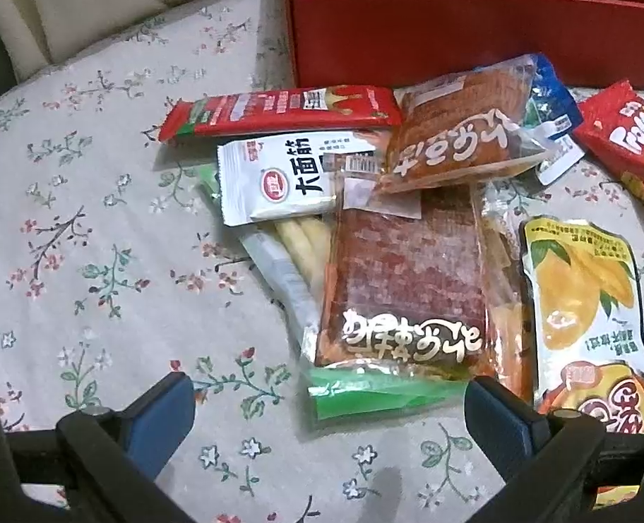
1. Determine whether the point at column 296, row 99 or the orange-brown packet seen at column 460, row 131 is closer to the camera.
the orange-brown packet seen at column 460, row 131
2. What's the distance to the open red box seen at column 488, row 32 from the camera position?
approx. 29.1 cm
3. Along the viewing direction, how far away is the floral-covered desk seen at column 77, row 265?
approx. 26.1 cm
4. Compute the depth of the yellow mango packet seen at column 587, row 308 in camera coordinates.
approx. 22.1 cm
5. What's the depth to the long red packet seen at column 278, row 110?
approx. 28.8 cm
6. Which is further into the scene, the point at column 323, row 47 or the big dark-red spicy strip packet seen at column 407, row 286?
the point at column 323, row 47
7. The point at column 39, row 97 farther than the green-edged packet seen at column 375, row 392 by?
approx. 14.6 cm
